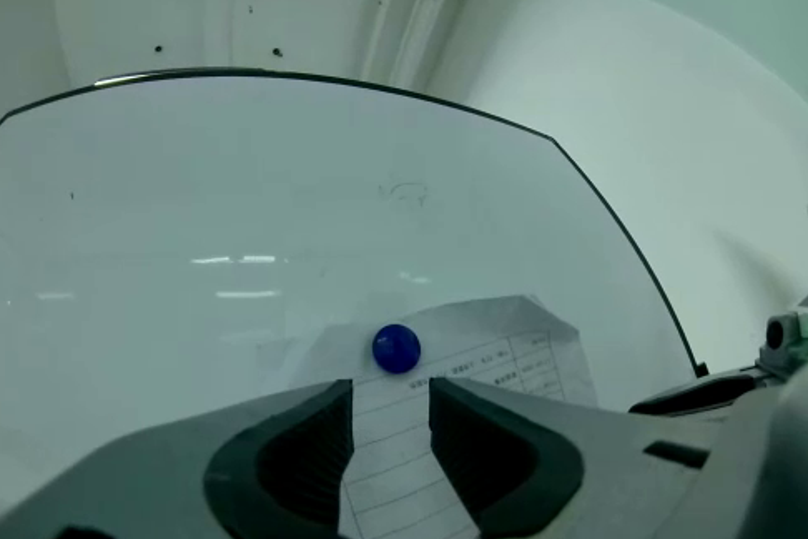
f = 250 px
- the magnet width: 2.8 centimetres
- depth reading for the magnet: 13.9 centimetres
